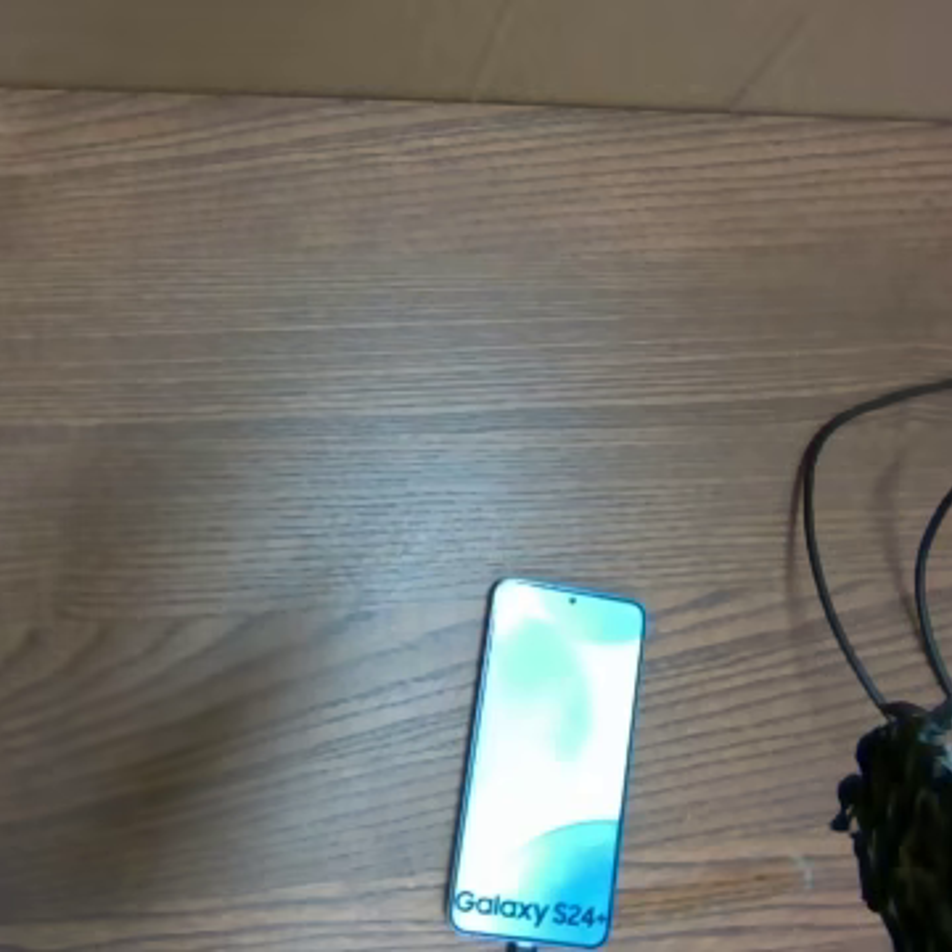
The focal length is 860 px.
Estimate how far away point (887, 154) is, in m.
0.476
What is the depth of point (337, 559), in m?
0.398
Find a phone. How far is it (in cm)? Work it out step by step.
Position in the image: (535, 868)
Edges: (468, 754), (628, 773)
Size in the image = sqrt((628 - 468)**2 + (773 - 754)**2) = 161 px
Real size ~ 7.6 cm
Distance from the camera = focal length * real size / size in the image = 860 * 7.6 / 161 = 40.6 cm
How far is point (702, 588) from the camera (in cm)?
42.3
